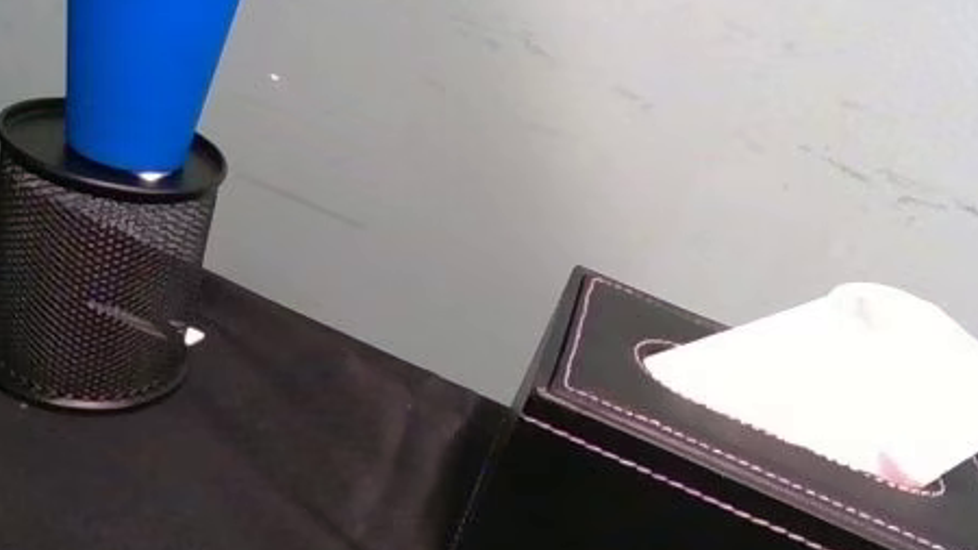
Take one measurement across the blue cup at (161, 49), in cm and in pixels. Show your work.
Real size ≈ 5.2 cm
Edge pixels: (65, 21), (217, 66)
Apparent size = √((217 - 65)² + (66 - 21)²) = 159 px
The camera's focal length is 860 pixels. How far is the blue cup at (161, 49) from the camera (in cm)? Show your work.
Depth = focal length · real size / apparent size = 860 · 5.2 / 159 = 28.1 cm
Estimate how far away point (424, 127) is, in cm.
66.3
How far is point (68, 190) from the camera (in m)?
0.286
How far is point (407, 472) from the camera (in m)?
0.363
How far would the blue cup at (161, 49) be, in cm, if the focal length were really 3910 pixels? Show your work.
Depth = focal length · real size / apparent size = 3910 · 5.2 / 159 = 127.9 cm
